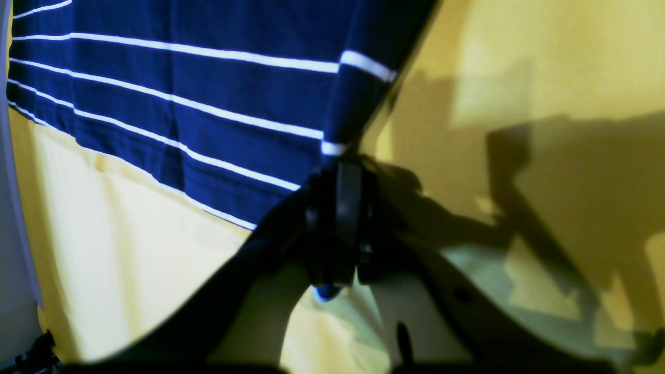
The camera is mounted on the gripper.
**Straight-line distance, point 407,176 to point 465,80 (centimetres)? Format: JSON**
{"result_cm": 3.4}

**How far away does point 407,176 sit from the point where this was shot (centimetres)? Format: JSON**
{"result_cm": 9.7}

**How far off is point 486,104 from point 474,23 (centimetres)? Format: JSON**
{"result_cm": 2.2}

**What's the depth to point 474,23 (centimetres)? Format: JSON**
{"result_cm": 7.6}

